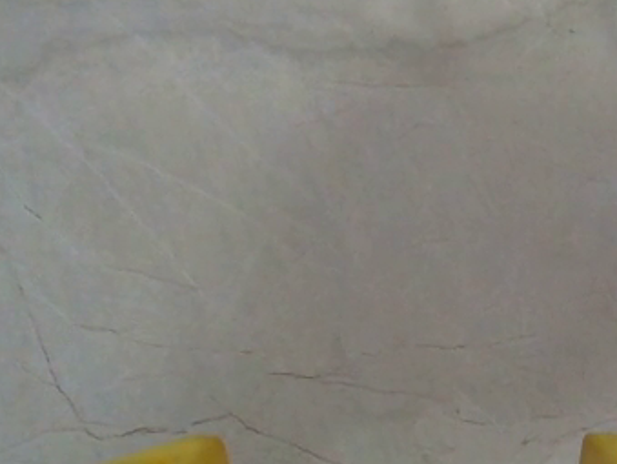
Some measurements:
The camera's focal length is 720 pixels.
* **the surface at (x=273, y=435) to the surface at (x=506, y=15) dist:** 0.18 m.
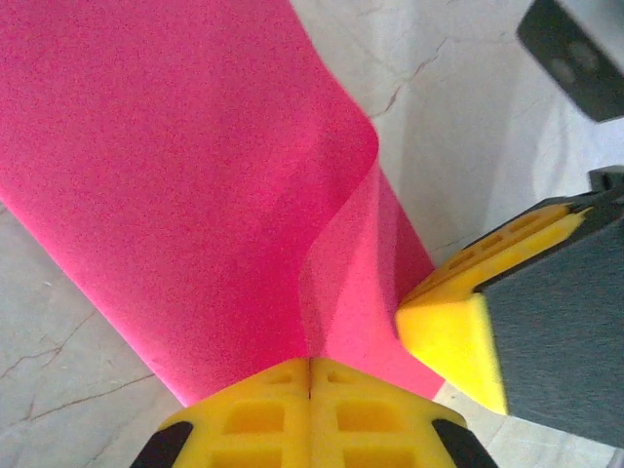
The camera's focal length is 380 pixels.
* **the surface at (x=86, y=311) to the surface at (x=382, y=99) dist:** 0.11 m.
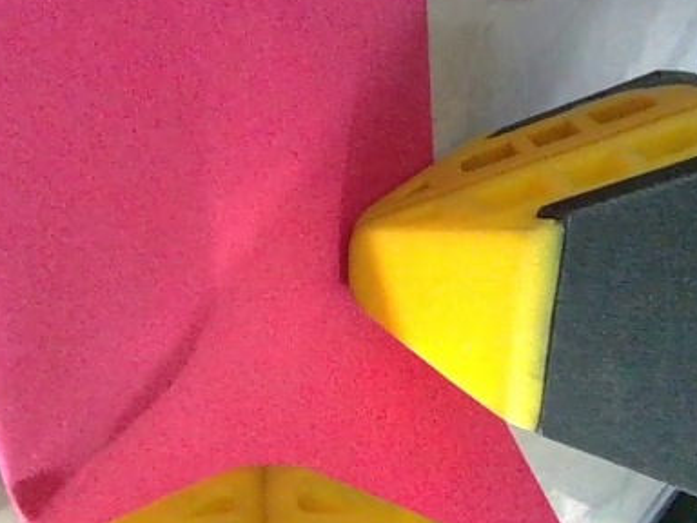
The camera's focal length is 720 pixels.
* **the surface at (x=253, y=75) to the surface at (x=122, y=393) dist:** 0.05 m.
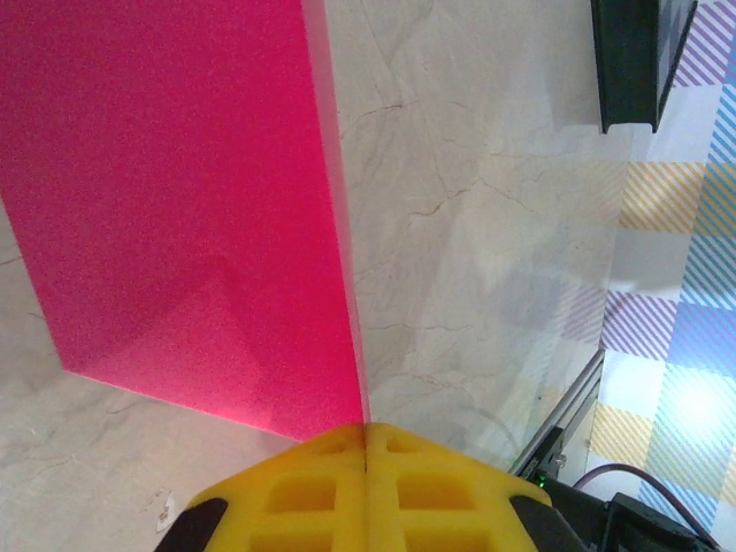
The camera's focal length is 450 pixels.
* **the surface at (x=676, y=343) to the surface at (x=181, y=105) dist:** 0.70 m.
